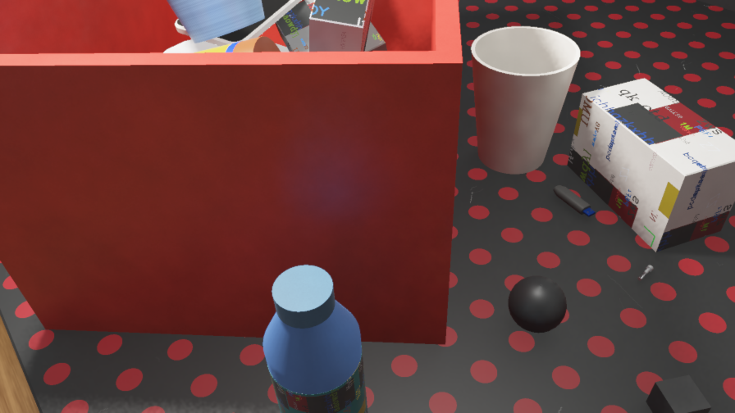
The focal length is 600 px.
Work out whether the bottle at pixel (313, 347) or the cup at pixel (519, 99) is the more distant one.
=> cup
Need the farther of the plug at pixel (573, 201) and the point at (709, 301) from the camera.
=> plug at pixel (573, 201)
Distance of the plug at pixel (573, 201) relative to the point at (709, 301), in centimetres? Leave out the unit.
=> 13
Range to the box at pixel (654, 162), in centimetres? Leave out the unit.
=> 45
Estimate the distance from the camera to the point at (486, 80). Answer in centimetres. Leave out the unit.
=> 51
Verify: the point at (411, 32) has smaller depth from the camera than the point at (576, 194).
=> Nope
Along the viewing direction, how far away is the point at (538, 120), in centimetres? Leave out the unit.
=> 52
